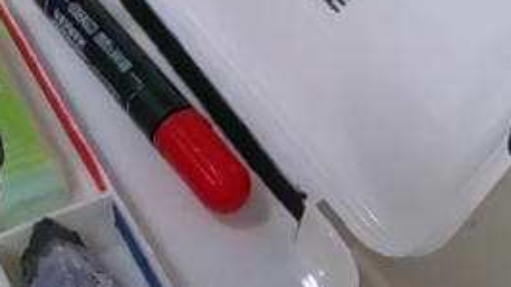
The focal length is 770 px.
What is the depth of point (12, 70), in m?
0.261
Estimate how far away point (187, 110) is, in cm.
23.6
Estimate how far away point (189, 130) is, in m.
0.230
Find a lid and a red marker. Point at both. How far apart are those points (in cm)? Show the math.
Lid: pixel (373, 14), depth ≈ 20.8 cm
Red marker: pixel (173, 124), depth ≈ 23.3 cm
Offset across the image ≈ 6.3 cm
Depth offset = 23.3 - 20.8 = 2.5 cm
Distance = √(offset across the image² + depth offset²) = √(6.3² + 2.5²) = 6.8 cm
